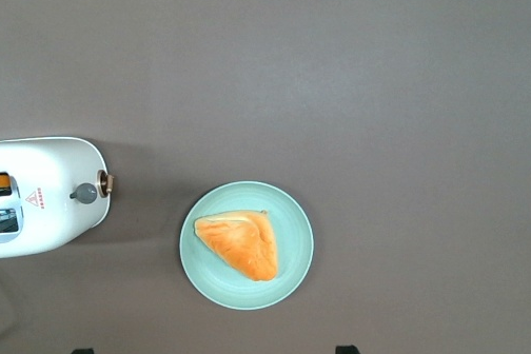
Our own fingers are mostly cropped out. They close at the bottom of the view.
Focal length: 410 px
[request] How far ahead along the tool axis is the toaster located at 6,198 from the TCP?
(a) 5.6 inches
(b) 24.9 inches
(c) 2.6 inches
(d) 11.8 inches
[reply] d
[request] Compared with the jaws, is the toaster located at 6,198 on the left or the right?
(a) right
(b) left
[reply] b
